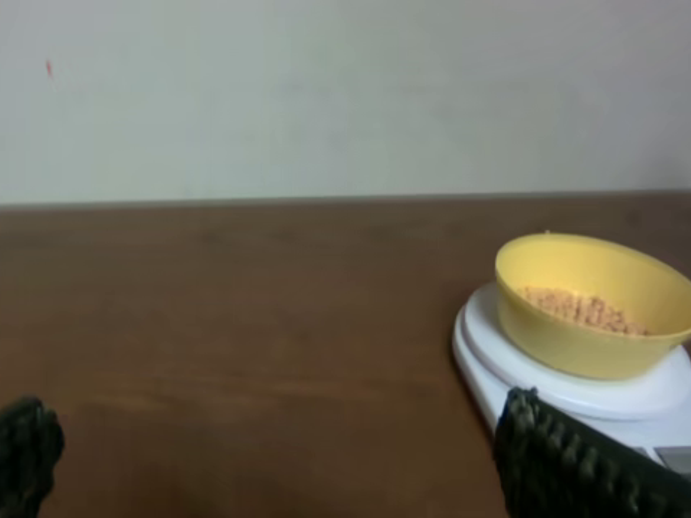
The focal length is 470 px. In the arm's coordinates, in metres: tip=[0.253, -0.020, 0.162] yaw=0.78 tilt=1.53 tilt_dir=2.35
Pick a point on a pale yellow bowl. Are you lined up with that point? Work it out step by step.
Pale yellow bowl: pixel (583, 265)
Where the gripper would land, going straight down: below the image
Offset right in the image ~ 0.230 m
Offset up in the image ~ 0.240 m
Image right, in the arm's axes = (cos(yaw), sin(yaw)) = (cos(0.78), sin(0.78)) = (0.711, 0.703)
Image up, in the arm's axes = (-sin(yaw), cos(yaw)) = (-0.703, 0.711)
Move = offset right * image right + offset up * image up = 0.230 * (0.711, 0.703) + 0.240 * (-0.703, 0.711) = (-0.005, 0.332) m
Goal = tip + move = (0.253, -0.020) + (-0.005, 0.332) = (0.248, 0.312) m
Length of the move = sqrt((-0.005)**2 + 0.332**2) = 0.332 m
Lined up (within 0.02 m)? 0.332 >= 0.02, so no
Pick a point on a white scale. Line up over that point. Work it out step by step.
White scale: pixel (660, 410)
Where the gripper would land, going straight down: below the image
Offset right in the image ~ 0.227 m
Offset up in the image ~ 0.131 m
Image right, in the arm's axes = (cos(yaw), sin(yaw)) = (cos(0.78), sin(0.78)) = (0.711, 0.703)
Image up, in the arm's axes = (-sin(yaw), cos(yaw)) = (-0.703, 0.711)
Move = offset right * image right + offset up * image up = 0.227 * (0.711, 0.703) + 0.131 * (-0.703, 0.711) = (0.069, 0.253) m
Goal = tip + move = (0.253, -0.020) + (0.069, 0.253) = (0.322, 0.233) m
Length of the move = sqrt(0.069**2 + 0.253**2) = 0.262 m
Lined up to begin with (within 0.02 m)? 0.262 >= 0.02, so no
